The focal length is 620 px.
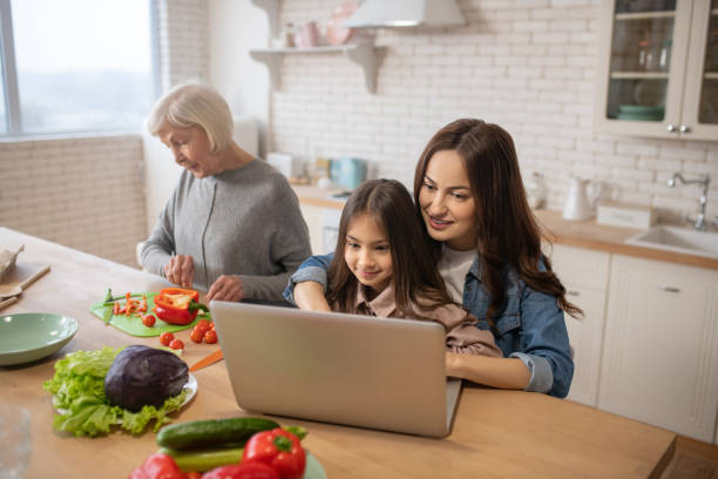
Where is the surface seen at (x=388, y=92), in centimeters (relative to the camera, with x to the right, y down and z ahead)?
(21, -101, 428)

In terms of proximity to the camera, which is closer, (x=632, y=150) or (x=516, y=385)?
(x=516, y=385)

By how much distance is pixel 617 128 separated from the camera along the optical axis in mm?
3172

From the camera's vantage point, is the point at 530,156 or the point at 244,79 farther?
the point at 244,79

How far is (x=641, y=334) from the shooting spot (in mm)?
2939

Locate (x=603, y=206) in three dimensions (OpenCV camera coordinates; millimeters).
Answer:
(1312, -179, 3340)

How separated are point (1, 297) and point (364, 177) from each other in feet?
9.08

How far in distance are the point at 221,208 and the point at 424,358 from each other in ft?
4.66

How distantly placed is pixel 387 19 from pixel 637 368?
2337 millimetres

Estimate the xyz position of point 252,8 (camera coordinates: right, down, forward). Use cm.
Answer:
(-83, -180, 487)

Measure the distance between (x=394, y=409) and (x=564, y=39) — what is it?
9.68 feet

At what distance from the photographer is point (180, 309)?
176 centimetres

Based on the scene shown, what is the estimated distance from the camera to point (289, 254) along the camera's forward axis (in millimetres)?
2242

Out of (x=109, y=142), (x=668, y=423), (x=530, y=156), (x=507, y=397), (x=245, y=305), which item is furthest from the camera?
(x=109, y=142)

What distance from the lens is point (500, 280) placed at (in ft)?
4.92

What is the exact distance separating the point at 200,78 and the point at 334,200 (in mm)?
1781

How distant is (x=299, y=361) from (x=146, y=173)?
419cm

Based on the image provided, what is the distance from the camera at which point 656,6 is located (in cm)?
299

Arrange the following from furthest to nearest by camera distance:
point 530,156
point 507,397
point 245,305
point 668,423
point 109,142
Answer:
1. point 109,142
2. point 530,156
3. point 668,423
4. point 507,397
5. point 245,305

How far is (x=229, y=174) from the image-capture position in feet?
7.50

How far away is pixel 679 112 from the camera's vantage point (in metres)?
2.98

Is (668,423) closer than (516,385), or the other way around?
(516,385)

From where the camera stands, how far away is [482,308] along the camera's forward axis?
1.53m
